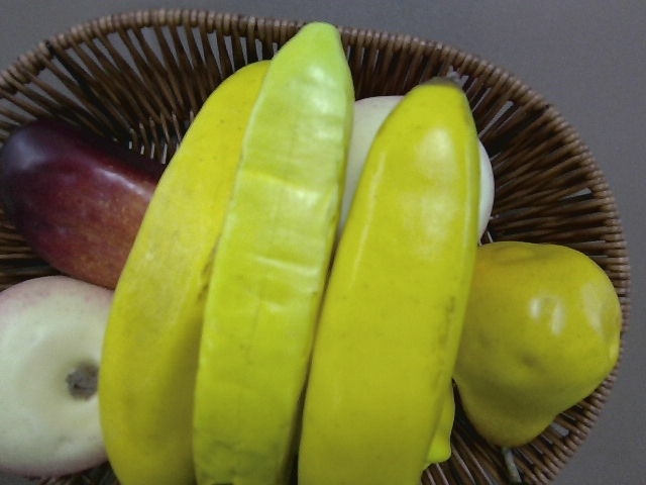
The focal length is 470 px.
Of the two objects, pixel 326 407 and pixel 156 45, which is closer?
pixel 326 407

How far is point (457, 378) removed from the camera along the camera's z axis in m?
0.186

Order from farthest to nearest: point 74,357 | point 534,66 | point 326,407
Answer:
1. point 534,66
2. point 74,357
3. point 326,407

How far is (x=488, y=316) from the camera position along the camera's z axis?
0.171 metres

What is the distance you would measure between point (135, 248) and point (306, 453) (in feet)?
0.286

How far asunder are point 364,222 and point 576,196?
4.94 inches

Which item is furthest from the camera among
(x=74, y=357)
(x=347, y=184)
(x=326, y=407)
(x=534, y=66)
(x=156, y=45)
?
(x=534, y=66)

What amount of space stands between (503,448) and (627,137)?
16.7cm

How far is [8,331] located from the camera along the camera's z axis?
17.2 cm

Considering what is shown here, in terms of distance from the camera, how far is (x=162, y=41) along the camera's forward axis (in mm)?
200

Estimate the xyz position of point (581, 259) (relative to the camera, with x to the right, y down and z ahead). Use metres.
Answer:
(0.098, 0.007, 0.177)

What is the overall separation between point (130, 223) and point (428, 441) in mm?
135

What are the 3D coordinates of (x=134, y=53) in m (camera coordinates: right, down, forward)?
(-0.083, -0.082, 0.203)

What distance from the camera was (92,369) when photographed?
0.176 meters

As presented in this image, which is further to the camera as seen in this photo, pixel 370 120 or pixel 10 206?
pixel 10 206

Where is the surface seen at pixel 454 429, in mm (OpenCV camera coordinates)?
(65, 94, 233)

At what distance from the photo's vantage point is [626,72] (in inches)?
9.28

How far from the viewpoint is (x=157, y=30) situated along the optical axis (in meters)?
0.196

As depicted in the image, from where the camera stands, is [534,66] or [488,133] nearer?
[488,133]

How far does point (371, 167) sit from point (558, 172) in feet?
0.371

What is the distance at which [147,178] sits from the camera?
0.190 meters

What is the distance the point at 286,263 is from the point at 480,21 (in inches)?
7.06

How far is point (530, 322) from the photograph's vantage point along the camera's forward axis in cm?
16.4
